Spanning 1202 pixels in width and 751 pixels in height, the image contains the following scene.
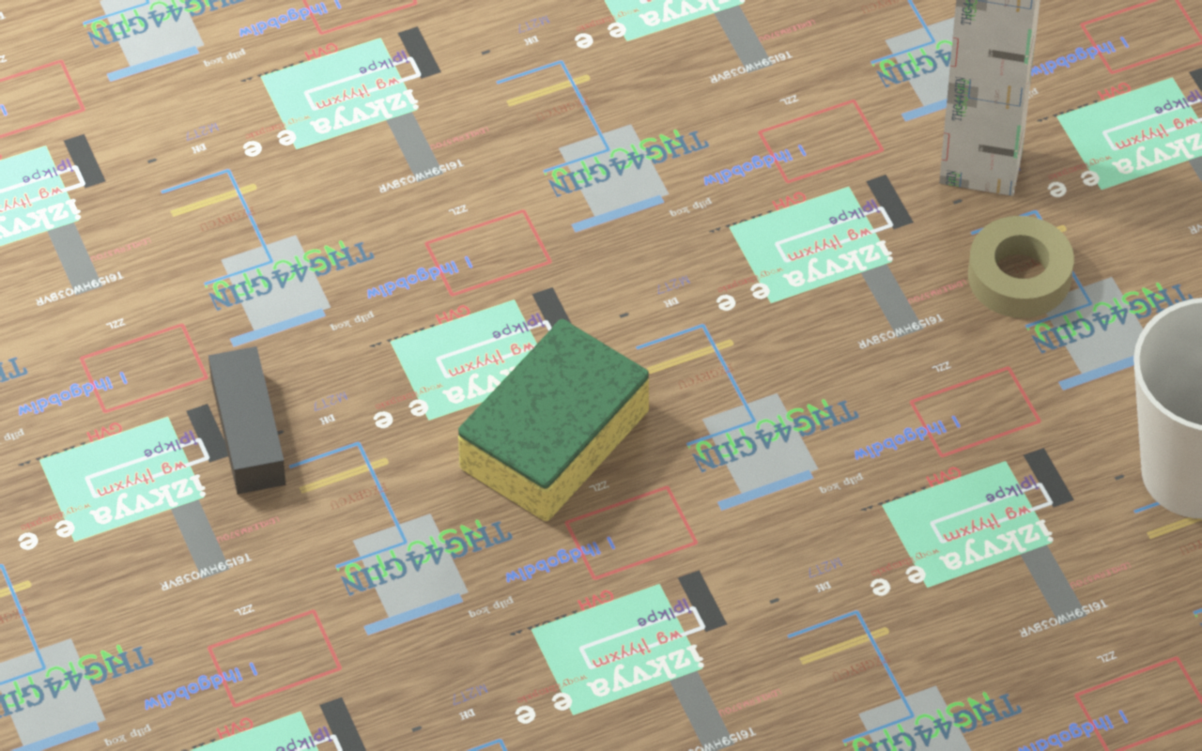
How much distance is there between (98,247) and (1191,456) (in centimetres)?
65.2

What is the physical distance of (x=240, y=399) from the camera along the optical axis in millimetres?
2699

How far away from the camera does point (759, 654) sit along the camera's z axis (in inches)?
103.52

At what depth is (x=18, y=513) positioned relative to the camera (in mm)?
2684

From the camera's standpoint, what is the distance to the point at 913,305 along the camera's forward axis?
9.081ft

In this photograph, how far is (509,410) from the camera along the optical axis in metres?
2.678

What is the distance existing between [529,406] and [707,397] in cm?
11.3

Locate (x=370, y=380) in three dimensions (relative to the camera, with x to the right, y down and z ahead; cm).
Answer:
(-13.2, 0.3, 273.7)

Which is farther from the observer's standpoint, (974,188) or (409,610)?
(974,188)

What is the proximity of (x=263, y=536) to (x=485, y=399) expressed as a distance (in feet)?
0.478

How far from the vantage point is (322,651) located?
2.631 metres

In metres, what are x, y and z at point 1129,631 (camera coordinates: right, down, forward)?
(0.291, 0.141, 2.638)

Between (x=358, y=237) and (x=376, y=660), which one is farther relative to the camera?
(x=358, y=237)

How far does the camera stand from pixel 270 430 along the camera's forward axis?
2687 mm

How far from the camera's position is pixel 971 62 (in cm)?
272.3

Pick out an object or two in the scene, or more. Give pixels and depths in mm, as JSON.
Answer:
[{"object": "block", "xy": [247, 420], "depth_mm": 2691}]

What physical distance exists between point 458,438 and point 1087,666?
1.221 feet
